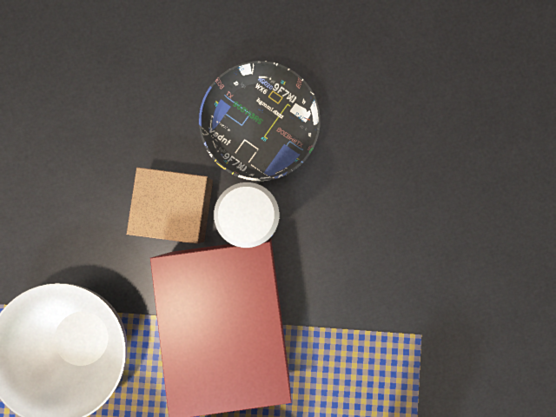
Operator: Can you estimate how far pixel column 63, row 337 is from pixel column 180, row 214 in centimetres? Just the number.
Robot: 20.8
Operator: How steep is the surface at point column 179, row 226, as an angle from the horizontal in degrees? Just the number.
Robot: 0
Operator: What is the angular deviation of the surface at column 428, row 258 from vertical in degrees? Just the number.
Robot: 90
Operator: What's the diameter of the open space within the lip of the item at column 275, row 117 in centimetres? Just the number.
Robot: 13.3
